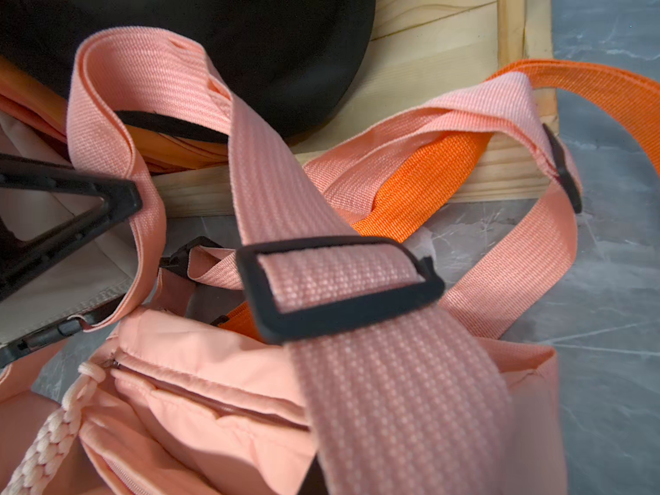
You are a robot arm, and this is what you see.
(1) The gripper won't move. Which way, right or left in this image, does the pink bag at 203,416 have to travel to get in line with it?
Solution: right
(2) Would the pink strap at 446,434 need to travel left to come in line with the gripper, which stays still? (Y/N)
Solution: Y
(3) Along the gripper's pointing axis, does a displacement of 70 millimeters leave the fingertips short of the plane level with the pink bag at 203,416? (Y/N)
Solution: N
